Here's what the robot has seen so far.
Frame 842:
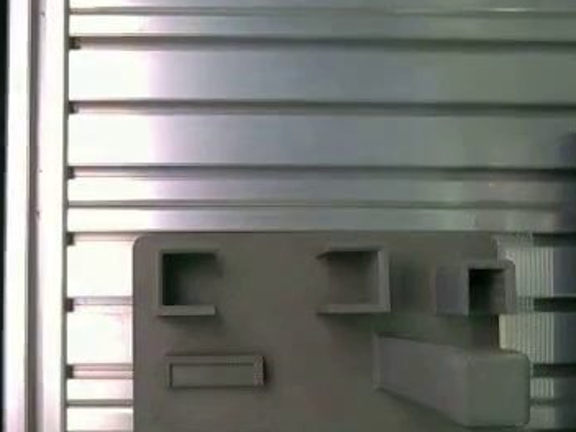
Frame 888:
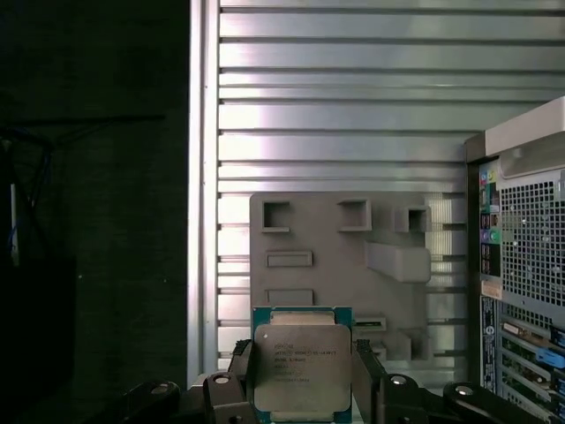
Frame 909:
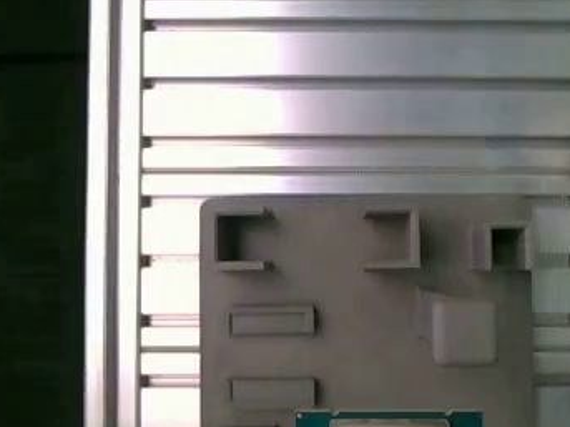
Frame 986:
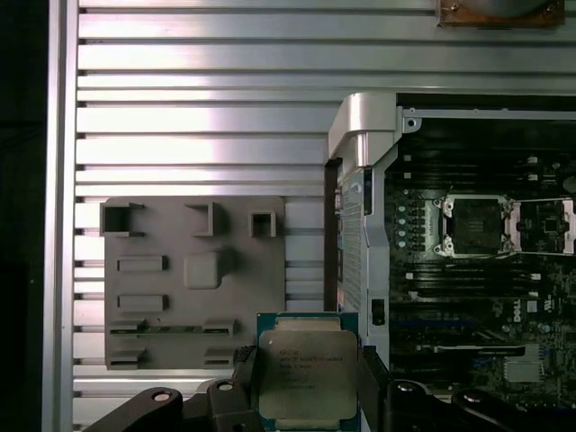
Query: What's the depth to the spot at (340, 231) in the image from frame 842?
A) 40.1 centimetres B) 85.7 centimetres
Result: A)
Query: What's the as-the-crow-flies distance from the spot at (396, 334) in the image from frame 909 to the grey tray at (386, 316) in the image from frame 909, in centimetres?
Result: 1.4 centimetres
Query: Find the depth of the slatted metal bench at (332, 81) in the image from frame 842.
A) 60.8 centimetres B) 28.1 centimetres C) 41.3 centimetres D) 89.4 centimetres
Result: C)
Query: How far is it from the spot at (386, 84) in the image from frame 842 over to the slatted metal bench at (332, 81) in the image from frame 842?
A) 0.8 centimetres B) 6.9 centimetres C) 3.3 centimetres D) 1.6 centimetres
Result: C)
